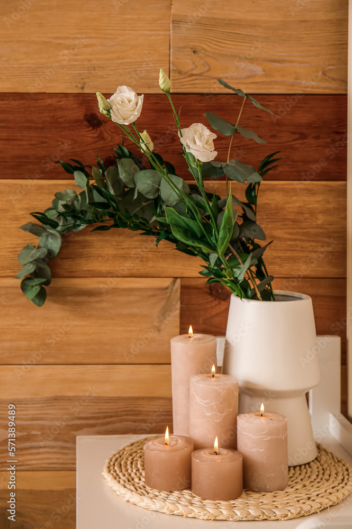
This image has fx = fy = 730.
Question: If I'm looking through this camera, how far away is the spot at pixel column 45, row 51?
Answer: Looks like 122.0 cm.

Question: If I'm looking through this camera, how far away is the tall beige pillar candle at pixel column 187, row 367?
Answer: Looks like 109.2 cm.

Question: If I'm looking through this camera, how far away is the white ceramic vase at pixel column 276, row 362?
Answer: Looks like 105.0 cm.

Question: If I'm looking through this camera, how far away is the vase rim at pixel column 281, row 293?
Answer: Looks like 115.3 cm.

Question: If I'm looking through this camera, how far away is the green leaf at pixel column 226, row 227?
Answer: Looks like 101.3 cm.

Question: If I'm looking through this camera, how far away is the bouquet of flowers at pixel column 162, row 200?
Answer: Looks like 115.8 cm.

